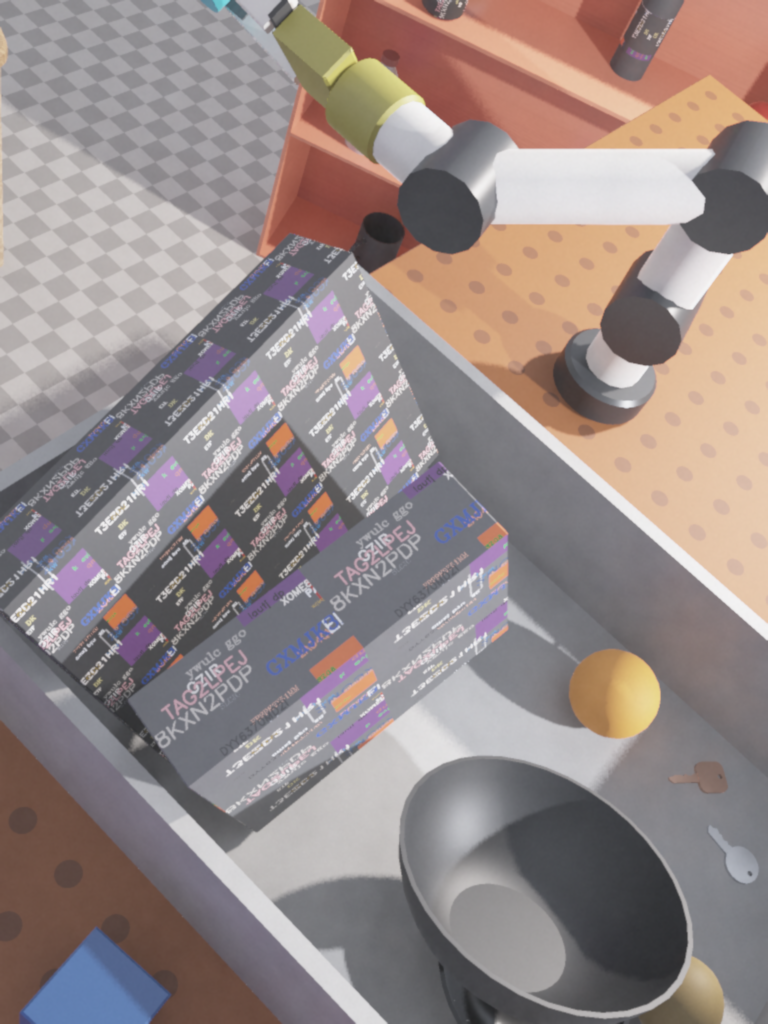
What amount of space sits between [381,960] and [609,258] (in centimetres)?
74.2

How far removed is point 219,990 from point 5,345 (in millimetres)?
1498

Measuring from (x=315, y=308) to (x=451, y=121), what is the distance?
1564mm

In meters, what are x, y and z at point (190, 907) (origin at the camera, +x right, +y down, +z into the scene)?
(-0.116, 0.237, 0.641)

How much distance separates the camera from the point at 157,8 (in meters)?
2.516

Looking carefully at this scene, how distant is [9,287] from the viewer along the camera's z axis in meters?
1.972

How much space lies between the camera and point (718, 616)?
0.775 metres

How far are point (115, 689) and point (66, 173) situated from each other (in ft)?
5.891

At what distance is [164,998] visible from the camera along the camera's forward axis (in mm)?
588

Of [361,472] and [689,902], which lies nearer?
[361,472]

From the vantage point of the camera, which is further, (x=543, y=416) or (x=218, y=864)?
(x=543, y=416)

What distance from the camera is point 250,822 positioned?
0.667 m

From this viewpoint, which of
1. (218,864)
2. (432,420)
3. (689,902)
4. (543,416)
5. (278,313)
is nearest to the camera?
(218,864)

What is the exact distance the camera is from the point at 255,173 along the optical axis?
2.316m

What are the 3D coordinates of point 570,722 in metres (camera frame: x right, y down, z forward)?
(0.142, 0.160, 0.812)

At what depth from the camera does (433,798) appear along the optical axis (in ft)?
2.222

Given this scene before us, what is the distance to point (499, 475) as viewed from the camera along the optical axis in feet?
2.779
